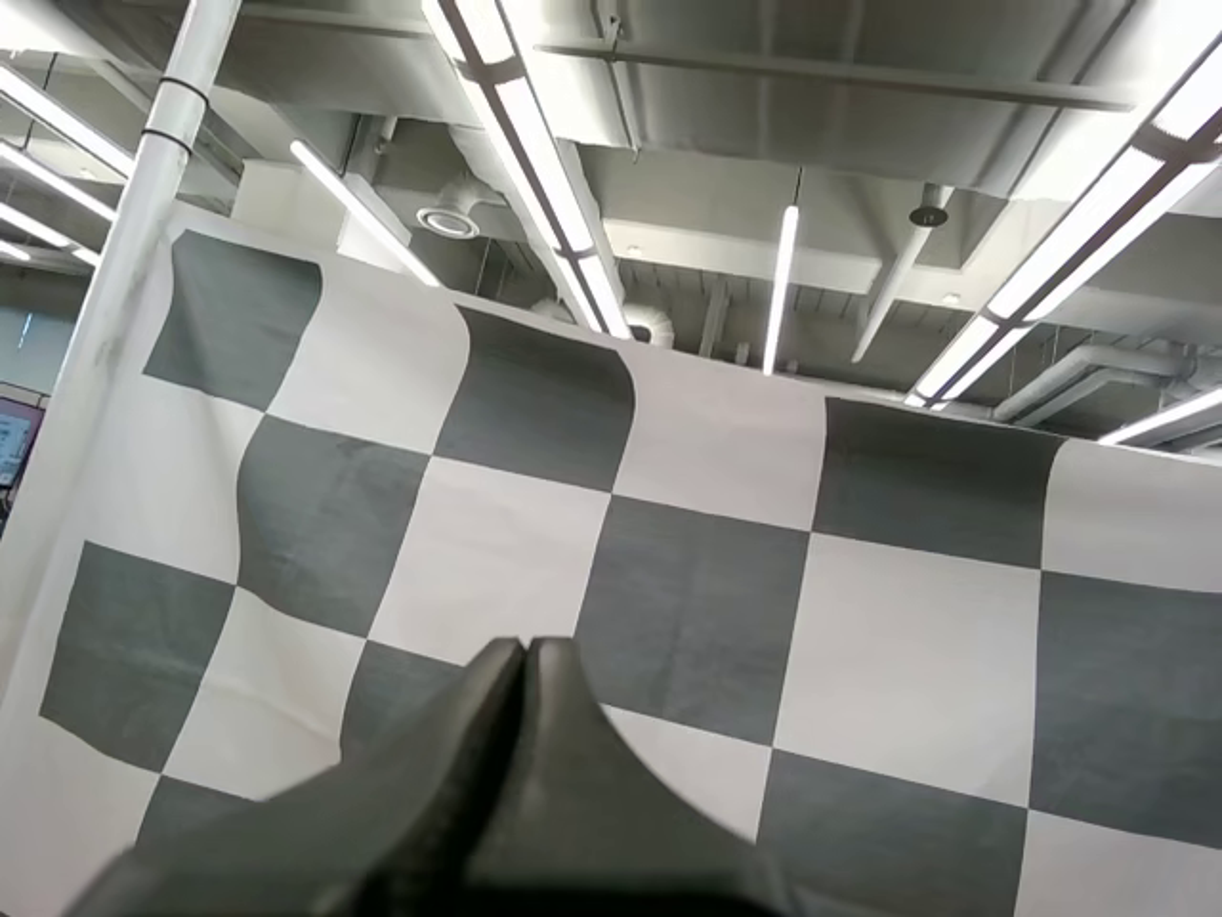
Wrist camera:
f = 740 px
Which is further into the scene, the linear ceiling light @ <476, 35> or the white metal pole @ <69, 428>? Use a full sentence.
Of the pair the linear ceiling light @ <476, 35> and the white metal pole @ <69, 428>, the one farther out is the linear ceiling light.
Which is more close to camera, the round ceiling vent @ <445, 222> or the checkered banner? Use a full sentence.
Checking the round ceiling vent @ <445, 222> against the checkered banner, the one with less depth is the checkered banner.
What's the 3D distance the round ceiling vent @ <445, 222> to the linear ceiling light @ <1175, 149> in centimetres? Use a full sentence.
distance from the round ceiling vent @ <445, 222> to the linear ceiling light @ <1175, 149> is roughly 302.3 cm
